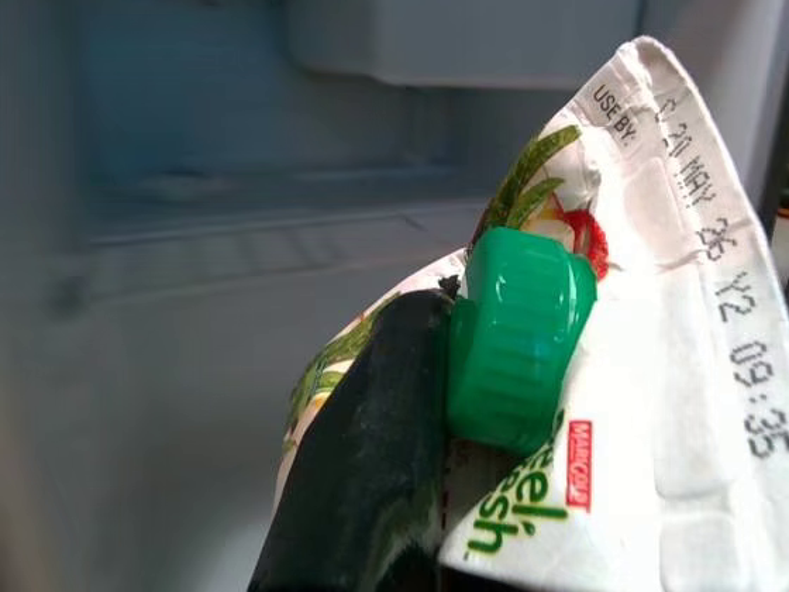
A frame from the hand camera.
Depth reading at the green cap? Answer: ~7.0 centimetres.
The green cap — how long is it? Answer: ~2.7 centimetres.
